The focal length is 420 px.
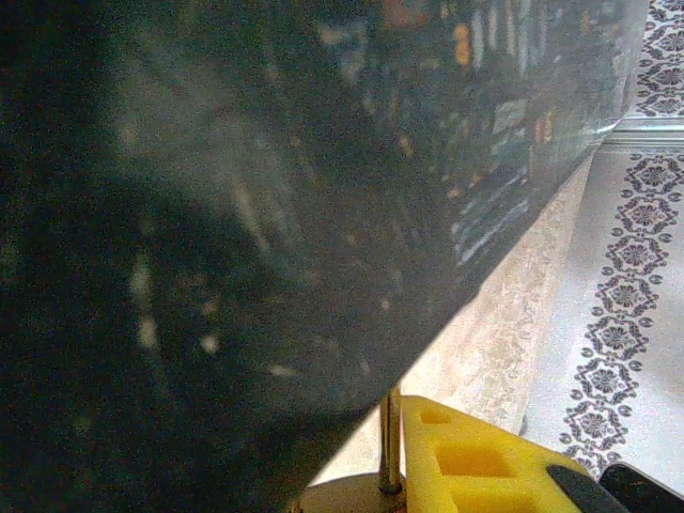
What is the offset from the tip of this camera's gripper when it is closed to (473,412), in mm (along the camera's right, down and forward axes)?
(116, 94, 259)

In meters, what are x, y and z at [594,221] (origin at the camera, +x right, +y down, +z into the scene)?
(0.387, -0.057, 0.620)

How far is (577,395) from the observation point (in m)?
0.567

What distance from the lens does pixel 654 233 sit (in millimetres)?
577

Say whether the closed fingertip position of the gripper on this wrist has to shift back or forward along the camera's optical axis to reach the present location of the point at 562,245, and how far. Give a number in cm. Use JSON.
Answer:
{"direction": "forward", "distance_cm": 42.7}

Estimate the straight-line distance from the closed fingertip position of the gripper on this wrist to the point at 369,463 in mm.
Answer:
147

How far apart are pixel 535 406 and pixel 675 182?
1.215 ft

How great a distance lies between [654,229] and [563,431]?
0.306 meters

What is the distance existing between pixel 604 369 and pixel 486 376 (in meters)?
0.304

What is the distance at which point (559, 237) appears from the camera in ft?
1.642

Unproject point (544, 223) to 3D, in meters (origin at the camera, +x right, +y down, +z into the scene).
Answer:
(0.215, -0.037, 0.429)

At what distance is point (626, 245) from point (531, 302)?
0.259m

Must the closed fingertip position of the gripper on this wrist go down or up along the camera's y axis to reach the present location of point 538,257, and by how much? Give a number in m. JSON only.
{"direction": "up", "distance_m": 0.037}

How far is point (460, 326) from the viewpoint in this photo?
0.289 m

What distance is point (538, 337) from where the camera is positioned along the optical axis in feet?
1.667

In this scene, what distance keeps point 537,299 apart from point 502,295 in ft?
0.452

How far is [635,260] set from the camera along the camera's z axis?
0.578 m

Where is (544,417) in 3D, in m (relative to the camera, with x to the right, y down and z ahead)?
(0.291, 0.218, 0.579)

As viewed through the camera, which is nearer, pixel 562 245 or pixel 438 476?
pixel 438 476

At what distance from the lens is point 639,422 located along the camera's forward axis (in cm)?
52.3

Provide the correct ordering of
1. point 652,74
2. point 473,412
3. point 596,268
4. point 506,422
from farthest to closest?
point 596,268 > point 652,74 > point 506,422 > point 473,412

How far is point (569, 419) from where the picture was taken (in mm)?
564

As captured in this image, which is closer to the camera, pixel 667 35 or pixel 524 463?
pixel 524 463

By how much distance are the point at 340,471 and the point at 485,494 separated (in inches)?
6.23

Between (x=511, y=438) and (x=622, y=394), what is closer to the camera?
(x=511, y=438)

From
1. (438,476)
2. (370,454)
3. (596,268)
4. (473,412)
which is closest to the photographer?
(438,476)

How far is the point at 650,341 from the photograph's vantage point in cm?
54.2
